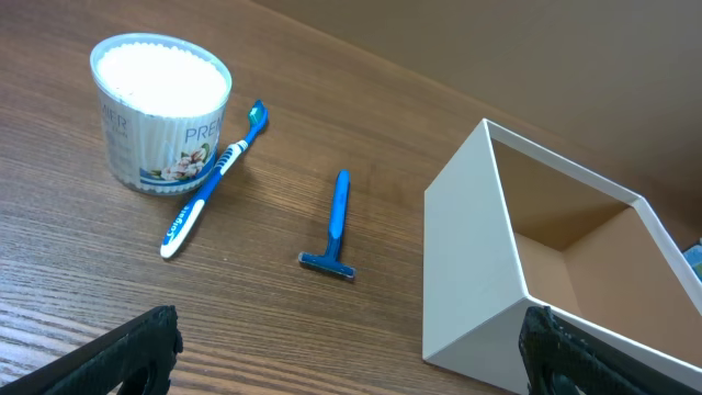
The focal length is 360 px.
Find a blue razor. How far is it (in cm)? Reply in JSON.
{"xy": [325, 263], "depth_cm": 26.6}
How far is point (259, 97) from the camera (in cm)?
38.3
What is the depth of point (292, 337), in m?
0.229
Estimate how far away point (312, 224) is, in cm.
29.6
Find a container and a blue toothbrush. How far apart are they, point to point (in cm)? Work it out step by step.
Container: pixel (155, 142), depth ≈ 22.0 cm
Blue toothbrush: pixel (183, 223), depth ≈ 24.1 cm
Difference in the image plane ≈ 5.2 cm
Depth difference = 24.1 - 22.0 = 2.1 cm
Straight-line distance = sqrt(difference in the image plane^2 + depth difference^2) = sqrt(5.2^2 + 2.1^2) = 5.6 cm
